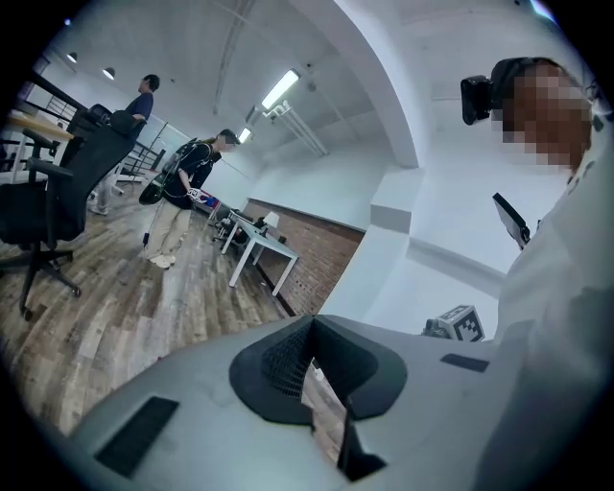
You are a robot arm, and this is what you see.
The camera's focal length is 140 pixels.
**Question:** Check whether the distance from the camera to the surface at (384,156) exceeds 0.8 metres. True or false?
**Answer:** true

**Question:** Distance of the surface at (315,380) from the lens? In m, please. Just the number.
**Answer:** 1.01

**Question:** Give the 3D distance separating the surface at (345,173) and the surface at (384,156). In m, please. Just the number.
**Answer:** 0.63

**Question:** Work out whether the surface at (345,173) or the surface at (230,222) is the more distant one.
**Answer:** surface at (230,222)

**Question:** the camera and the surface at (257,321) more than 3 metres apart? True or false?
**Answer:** false

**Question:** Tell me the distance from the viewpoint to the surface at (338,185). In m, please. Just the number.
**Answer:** 2.12

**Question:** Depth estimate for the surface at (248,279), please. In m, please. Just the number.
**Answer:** 2.24

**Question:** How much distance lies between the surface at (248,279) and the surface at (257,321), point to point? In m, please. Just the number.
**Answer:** 0.99

